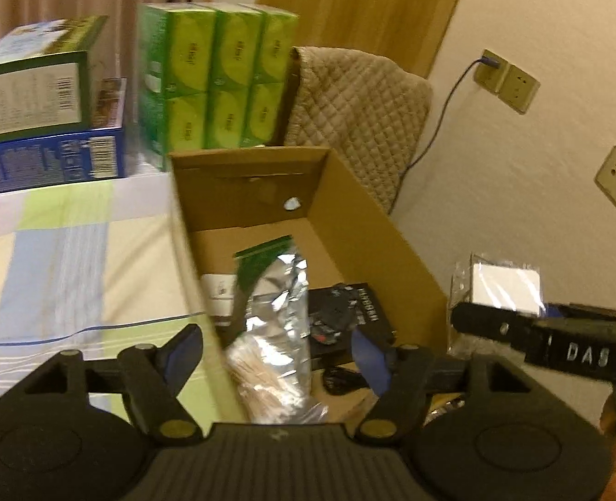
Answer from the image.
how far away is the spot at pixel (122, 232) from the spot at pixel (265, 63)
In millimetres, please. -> Around 358 mm
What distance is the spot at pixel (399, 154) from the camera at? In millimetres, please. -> Around 888 mm
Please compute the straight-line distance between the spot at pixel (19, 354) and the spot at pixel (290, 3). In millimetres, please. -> Around 720 mm
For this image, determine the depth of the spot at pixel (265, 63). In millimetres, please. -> Around 516 mm
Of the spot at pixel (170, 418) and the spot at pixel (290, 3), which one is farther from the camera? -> The spot at pixel (290, 3)
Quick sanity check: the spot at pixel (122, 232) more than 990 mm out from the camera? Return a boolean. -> False
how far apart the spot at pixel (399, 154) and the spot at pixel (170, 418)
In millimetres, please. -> Around 921 mm
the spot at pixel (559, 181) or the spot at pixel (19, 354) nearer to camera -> The spot at pixel (19, 354)
